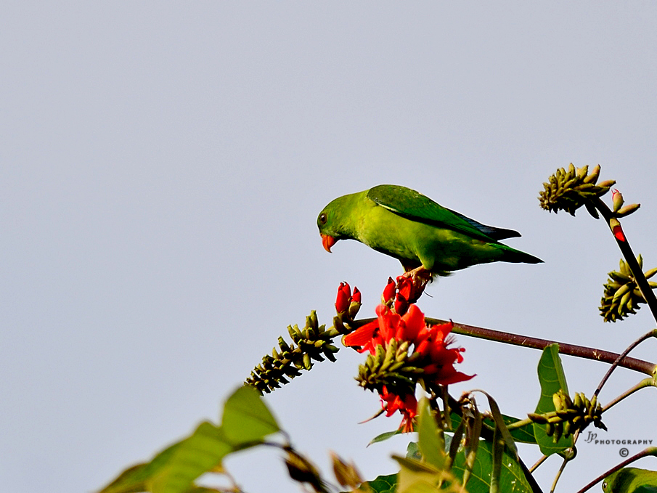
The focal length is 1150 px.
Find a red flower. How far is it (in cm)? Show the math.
Pixel: (419, 347)
Edge pixels: (390, 279), (411, 429)
Apparent span = √((411 − 390)² + (429 − 279)²) = 151 px
True span ≈ 8.2 cm
Distance = focal length × true span / apparent span = 1150 × 8.2 / 151 = 62.5 cm
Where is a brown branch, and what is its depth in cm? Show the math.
Pixel: (547, 343)
Edge pixels: (428, 318), (653, 367)
Apparent span = √((653 − 428)² + (367 − 318)²) = 230 px
True span ≈ 14.5 cm
Distance = focal length × true span / apparent span = 1150 × 14.5 / 230 = 72.5 cm
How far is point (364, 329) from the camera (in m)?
0.682
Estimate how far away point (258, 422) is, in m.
0.465
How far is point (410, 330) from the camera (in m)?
0.619
